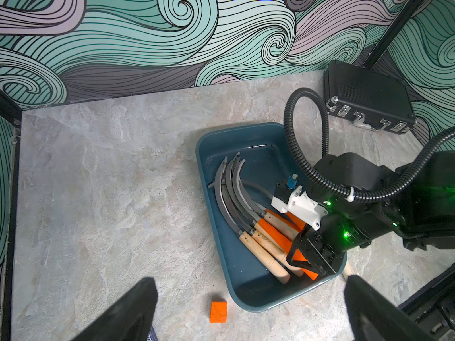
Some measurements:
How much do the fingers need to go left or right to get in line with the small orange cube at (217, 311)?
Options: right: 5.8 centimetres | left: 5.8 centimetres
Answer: left: 5.8 centimetres
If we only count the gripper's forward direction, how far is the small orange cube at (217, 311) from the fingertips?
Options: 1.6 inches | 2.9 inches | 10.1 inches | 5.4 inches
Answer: 5.4 inches
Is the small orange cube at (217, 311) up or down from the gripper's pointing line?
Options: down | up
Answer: down
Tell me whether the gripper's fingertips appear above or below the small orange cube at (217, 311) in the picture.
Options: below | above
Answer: above
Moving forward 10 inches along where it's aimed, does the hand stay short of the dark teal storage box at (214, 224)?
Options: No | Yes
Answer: No
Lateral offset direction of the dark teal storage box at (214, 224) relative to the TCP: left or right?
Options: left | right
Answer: left
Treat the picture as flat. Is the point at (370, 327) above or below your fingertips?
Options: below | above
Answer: below
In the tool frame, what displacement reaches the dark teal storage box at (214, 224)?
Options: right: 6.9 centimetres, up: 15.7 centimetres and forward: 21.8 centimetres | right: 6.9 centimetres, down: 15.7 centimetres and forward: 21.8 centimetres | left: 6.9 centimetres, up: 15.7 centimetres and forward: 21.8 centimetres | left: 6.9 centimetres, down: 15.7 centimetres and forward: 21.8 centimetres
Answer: left: 6.9 centimetres, down: 15.7 centimetres and forward: 21.8 centimetres
